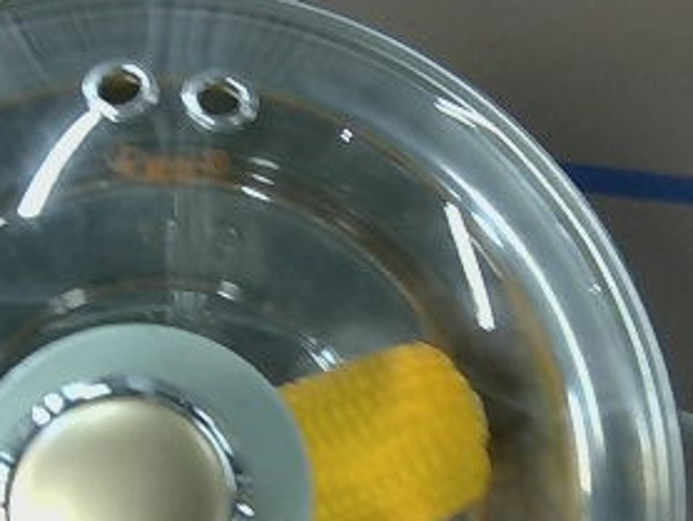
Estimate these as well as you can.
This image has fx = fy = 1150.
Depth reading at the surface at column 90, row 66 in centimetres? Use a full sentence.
Seen from the camera, the surface at column 90, row 66 lies at a depth of 28.1 cm.
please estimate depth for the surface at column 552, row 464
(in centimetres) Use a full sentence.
The distance between the lens and the surface at column 552, row 464 is 27.9 cm.
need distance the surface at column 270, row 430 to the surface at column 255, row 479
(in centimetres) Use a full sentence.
The surface at column 255, row 479 lies at a distance from the surface at column 270, row 430 of about 1.1 cm.
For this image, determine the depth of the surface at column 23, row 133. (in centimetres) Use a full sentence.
The surface at column 23, row 133 sits 28.9 cm from the camera.
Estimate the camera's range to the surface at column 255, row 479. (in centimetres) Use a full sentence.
Measured from the camera, the surface at column 255, row 479 is 21.1 cm away.
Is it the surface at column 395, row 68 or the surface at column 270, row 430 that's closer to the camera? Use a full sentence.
Measured from the camera, the closer of the surface at column 395, row 68 and the surface at column 270, row 430 is the surface at column 270, row 430.
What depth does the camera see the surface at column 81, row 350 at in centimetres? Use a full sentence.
The surface at column 81, row 350 sits 21.1 cm from the camera.
